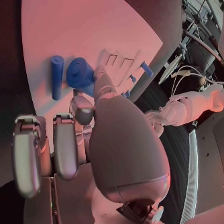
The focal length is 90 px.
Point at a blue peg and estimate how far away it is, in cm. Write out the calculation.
Location: (56, 78)
Edge pixels: (57, 55), (57, 100)
Size in the image = 100 − 55 = 45 px
True size ≈ 4.9 cm
Distance = focal length × true size / size in the image = 90 × 4.9 / 45 = 9.8 cm
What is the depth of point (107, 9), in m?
0.081
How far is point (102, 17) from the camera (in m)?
0.087
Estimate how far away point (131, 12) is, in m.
0.100
